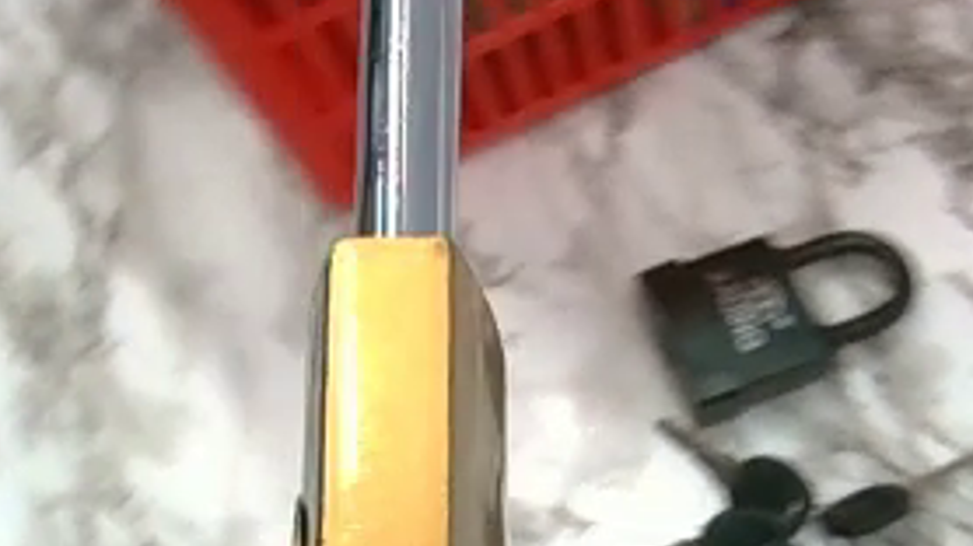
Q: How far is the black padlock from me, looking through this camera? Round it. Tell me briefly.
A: 0.45 m or so.
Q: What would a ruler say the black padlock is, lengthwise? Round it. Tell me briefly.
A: Roughly 0.09 m.
